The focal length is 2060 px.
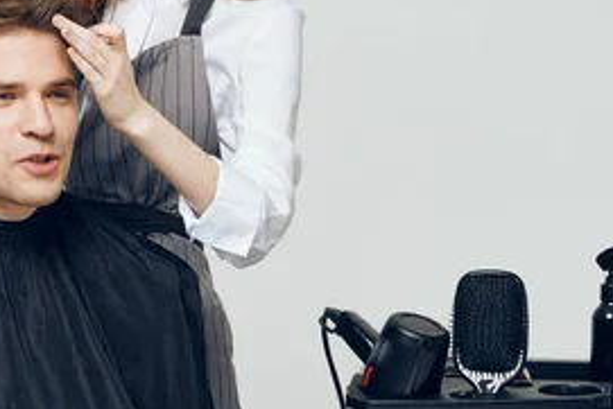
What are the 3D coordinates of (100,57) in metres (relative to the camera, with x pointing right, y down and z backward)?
(-0.24, -0.17, -2.36)

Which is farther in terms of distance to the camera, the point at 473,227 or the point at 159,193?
the point at 473,227

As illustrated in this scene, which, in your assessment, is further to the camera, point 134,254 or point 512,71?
point 512,71

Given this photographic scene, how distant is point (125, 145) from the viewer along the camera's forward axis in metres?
2.60

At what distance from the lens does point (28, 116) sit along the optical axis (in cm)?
239

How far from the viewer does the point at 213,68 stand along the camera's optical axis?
2624 millimetres

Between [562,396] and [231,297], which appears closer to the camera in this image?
[562,396]

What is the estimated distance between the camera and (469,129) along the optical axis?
399 cm

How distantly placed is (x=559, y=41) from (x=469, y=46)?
6.9 inches

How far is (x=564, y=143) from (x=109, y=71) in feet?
5.87

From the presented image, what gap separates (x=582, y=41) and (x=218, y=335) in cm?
160

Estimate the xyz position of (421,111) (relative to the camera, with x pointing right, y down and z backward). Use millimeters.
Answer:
(223, -179, -3986)

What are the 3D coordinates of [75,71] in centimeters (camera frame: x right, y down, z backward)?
(-28, -16, -246)

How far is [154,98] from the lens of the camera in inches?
103

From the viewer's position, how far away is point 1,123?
2.39 metres

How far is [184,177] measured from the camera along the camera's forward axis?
2403mm

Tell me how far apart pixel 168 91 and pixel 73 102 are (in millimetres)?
190

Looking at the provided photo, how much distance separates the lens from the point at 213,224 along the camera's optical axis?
244 cm

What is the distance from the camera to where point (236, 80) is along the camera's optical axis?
2609mm

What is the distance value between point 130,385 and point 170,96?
38cm

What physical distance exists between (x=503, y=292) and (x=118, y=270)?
49 cm
